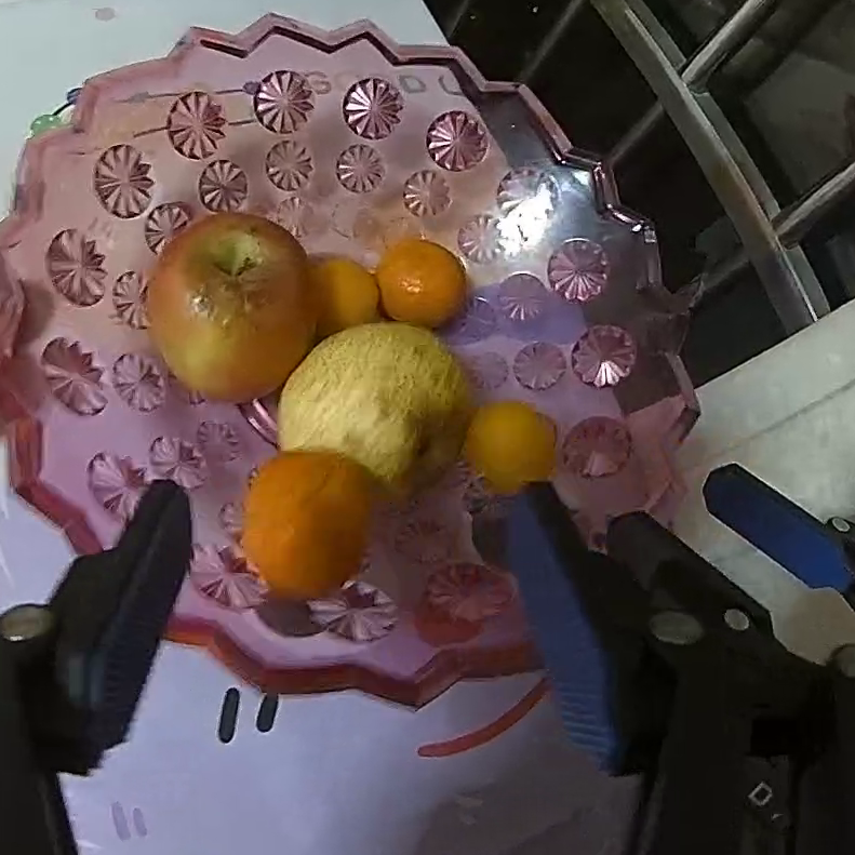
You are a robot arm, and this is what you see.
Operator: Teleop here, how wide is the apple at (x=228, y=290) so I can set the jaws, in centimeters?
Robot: 6.0
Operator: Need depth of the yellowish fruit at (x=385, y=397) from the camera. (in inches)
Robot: 8.6
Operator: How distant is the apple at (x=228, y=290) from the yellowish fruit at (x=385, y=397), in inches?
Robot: 2.5
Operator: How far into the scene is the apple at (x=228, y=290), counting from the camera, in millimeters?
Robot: 223
